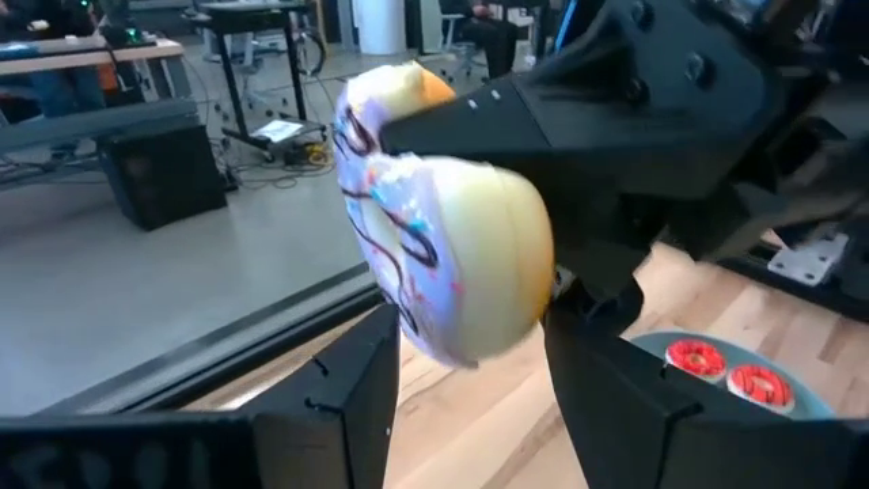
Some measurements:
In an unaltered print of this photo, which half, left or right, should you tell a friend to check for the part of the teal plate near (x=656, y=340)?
right
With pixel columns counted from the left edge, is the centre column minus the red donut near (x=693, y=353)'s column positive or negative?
negative
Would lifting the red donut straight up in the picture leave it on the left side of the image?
no
